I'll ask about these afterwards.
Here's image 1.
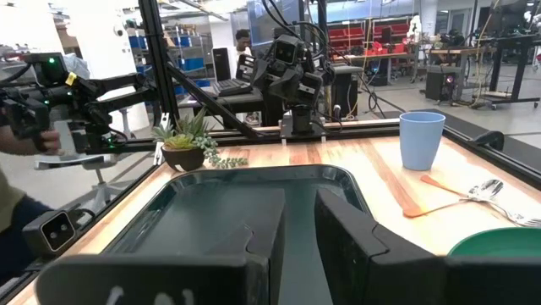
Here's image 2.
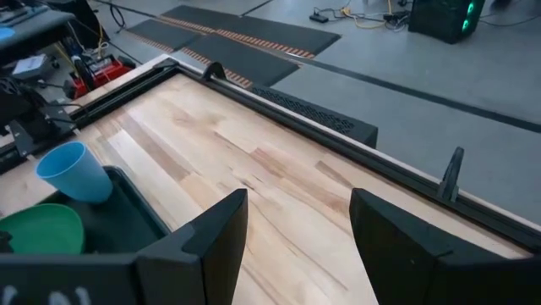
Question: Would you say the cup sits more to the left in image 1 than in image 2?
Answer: no

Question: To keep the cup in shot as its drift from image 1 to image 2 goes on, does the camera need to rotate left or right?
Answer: left

